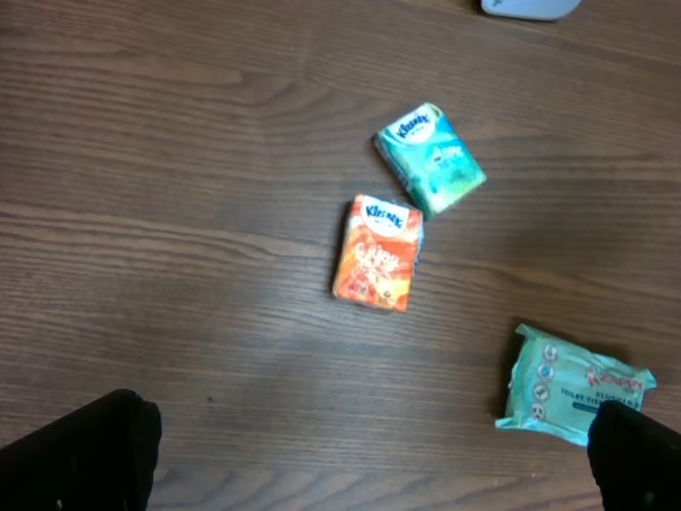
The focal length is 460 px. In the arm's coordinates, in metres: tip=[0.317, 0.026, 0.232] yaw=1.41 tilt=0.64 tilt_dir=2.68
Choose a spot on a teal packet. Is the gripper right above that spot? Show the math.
Teal packet: pixel (565, 378)
Where the gripper would land: (293, 353)
Offset right in the image ≈ 0.200 m
Offset up in the image ≈ -0.017 m
Image right, in the arm's axes = (cos(yaw), sin(yaw)) = (cos(1.41), sin(1.41)) = (0.160, 0.987)
Image up, in the arm's axes = (-sin(yaw), cos(yaw)) = (-0.987, 0.160)
Move = offset right · image right + offset up · image up = 0.200 · (0.160, 0.987) + (-0.017) · (-0.987, 0.160) = (0.049, 0.195) m
New position = tip + move = (0.317, 0.026) + (0.049, 0.195) = (0.366, 0.221) m
Length of the move = √(0.049² + 0.195²) = 0.201 m
Lined up (within 0.02 m)? 0.201 ≥ 0.02, so no
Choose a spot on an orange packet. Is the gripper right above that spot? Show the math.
Orange packet: pixel (383, 236)
Where the gripper would land: (293, 353)
Offset right in the image ≈ 0.057 m
Offset up in the image ≈ 0.081 m
Image right, in the arm's axes = (cos(yaw), sin(yaw)) = (cos(1.41), sin(1.41)) = (0.160, 0.987)
Image up, in the arm's axes = (-sin(yaw), cos(yaw)) = (-0.987, 0.160)
Move = offset right · image right + offset up · image up = 0.057 · (0.160, 0.987) + 0.081 · (-0.987, 0.160) = (-0.071, 0.069) m
New position = tip + move = (0.317, 0.026) + (-0.071, 0.069) = (0.246, 0.095) m
Length of the move = √((-0.071)² + 0.069²) = 0.099 m
Lined up (within 0.02 m)? 0.099 ≥ 0.02, so no
